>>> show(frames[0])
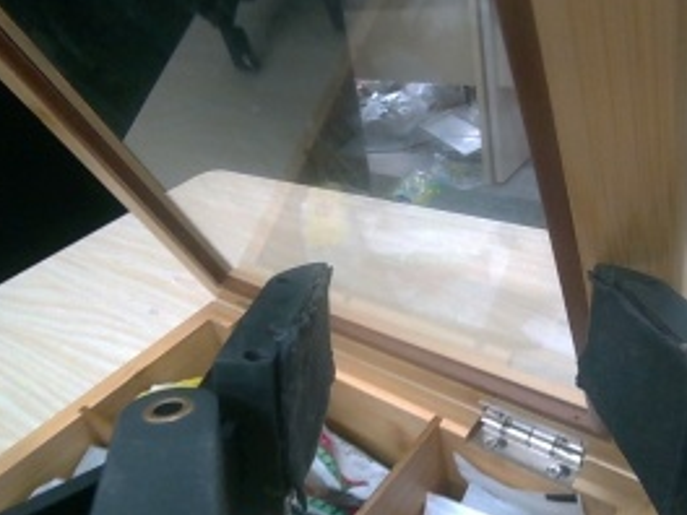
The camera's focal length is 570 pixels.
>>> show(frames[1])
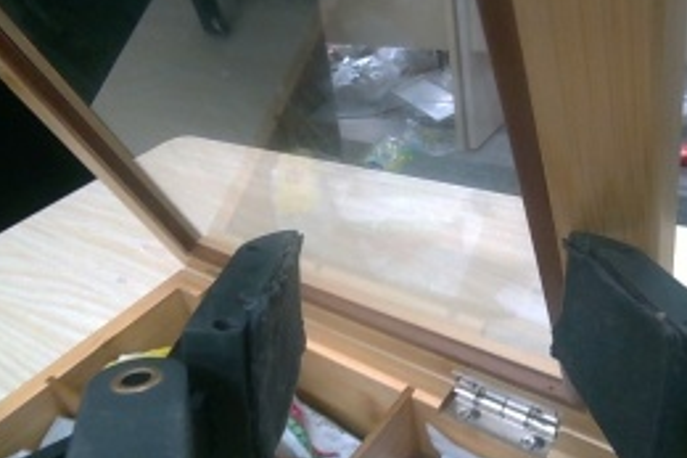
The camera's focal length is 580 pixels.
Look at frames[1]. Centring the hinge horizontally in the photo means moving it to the left.
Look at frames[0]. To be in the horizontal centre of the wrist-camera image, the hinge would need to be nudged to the left.
